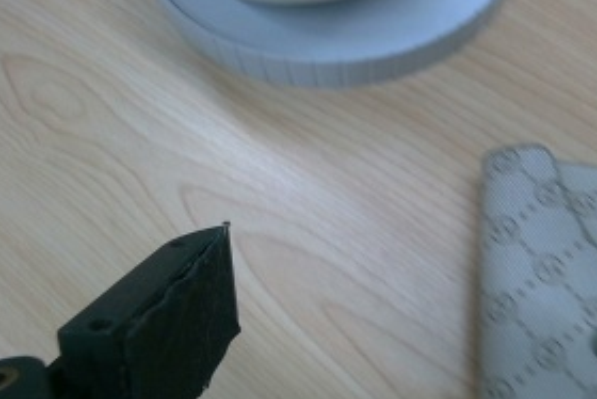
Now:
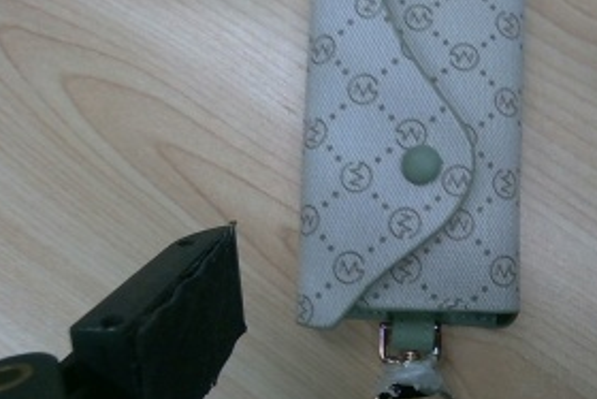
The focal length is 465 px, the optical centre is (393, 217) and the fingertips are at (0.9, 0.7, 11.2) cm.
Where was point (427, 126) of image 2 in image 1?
out of view
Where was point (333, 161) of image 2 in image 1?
[525, 336]
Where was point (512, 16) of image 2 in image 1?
out of view
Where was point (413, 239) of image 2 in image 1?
out of view
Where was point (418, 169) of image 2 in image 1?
out of view
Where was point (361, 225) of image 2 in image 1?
out of view
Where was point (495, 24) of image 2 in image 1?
out of view
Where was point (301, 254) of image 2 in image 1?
out of view
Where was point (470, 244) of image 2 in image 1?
out of view
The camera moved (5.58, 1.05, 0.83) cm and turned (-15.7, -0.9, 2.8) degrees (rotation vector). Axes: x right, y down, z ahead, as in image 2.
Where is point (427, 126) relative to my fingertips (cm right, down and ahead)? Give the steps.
Match in image 1: out of view, so can't triangulate
Depth ≈ 12.4 cm
Right of the camera = (x - centre x) × depth / focal length = (427 - 393) × 12.4 / 465 = 0.9 cm
Down from the camera = (y - centre y) × depth / focal length = (126 - 217) × 12.4 / 465 = -2.4 cm
Offset = (right, down, depth) - fingertips = (0.9, -2.4, 12.4) - (0.9, 0.7, 11.2) = (0.0, -3.1, 1.2) cm
Between the fingers? no
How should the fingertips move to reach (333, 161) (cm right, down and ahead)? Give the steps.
Match in image 1: (525, 336)
Lens distortion: small
Without the rotation = (525, 336) rotated by (15.7, 0.9, -2.8) degrees = (531, 200)
Disparity in x = 531 - 333 = 198 px
Pixels from centre = 531 - 393 = 138 px
Depth = (focal length × move right - pixels from centre × move ahead) / disparity = (465 × 5.58 - 138 × 0.83) / 198 = (2594.7 - 114.54) / 198 = 2480.16 / 198 = 12.5 cm
Right of the camera = (x - centre x) × depth / focal length = (333 - 393) × 12.5 / 465 = -1.6 cm
Down from the camera = (y - centre y) × depth / focal length = (161 - 217) × 12.5 / 465 = -1.5 cm
Offset = (right, down, depth) - fingertips = (-1.6, -1.5, 12.5) - (0.9, 0.7, 11.2) = (-2.5, -2.2, 1.3) cm
Between the fingers? no
